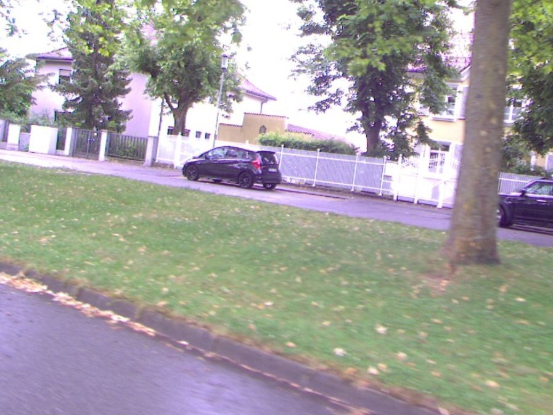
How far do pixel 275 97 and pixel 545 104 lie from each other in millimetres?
29794

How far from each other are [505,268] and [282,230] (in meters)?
4.29

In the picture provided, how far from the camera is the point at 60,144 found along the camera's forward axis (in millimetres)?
36885

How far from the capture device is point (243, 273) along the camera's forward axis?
24.5ft

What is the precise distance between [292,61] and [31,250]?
20780 mm

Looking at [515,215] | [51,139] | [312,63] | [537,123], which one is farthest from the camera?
[51,139]

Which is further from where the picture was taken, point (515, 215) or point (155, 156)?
point (155, 156)

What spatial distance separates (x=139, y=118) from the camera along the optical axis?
1674 inches

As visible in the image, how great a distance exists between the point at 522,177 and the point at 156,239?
1683 centimetres

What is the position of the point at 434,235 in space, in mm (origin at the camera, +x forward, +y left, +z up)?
(11654, -3105, -531)

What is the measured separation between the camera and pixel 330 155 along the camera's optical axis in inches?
1053

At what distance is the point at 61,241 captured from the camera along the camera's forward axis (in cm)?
895

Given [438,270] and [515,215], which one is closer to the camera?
[438,270]

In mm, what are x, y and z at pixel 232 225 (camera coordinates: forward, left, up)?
(10870, 735, -308)

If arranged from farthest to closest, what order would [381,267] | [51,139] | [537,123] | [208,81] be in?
[51,139] > [208,81] > [537,123] > [381,267]

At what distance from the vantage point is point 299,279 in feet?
23.7

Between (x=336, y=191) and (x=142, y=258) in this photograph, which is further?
(x=336, y=191)

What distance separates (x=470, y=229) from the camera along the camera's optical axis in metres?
7.70

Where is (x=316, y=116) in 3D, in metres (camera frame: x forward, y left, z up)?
(27.92, -1.89, 4.01)

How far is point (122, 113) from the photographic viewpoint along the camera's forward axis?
128 feet

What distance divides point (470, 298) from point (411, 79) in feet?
74.6

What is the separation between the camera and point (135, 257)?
321 inches

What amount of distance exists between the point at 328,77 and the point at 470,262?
19510 millimetres
